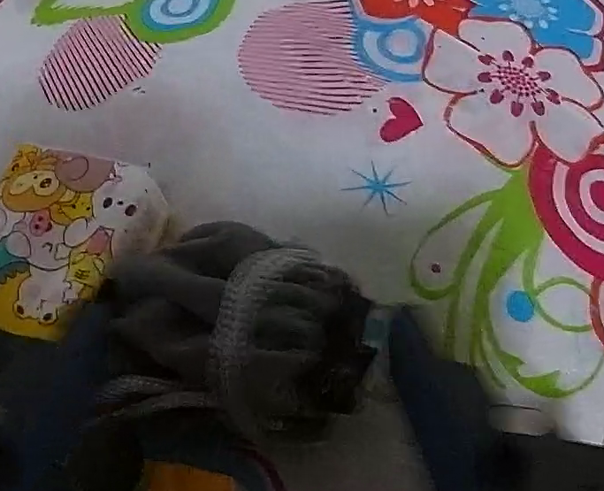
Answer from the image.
### distance from camera to pixel x=131, y=193?
About 5.5 in.

### Say which is nearer to the lens: pixel x=410, y=252 or pixel x=127, y=386.
Pretty sure it's pixel x=127, y=386.

### Tell me: pixel x=225, y=208 or pixel x=134, y=45, which is nearer the camera?
pixel x=225, y=208

### does the camera sit more than 2 in from pixel x=10, y=395
(Y/N)
Y

### What's the depth of pixel x=248, y=118 in this frame?
Pixel x=248, y=118 sits about 7.1 in away.

### distance from pixel x=127, y=386 to pixel x=410, y=252?
~3.3 in

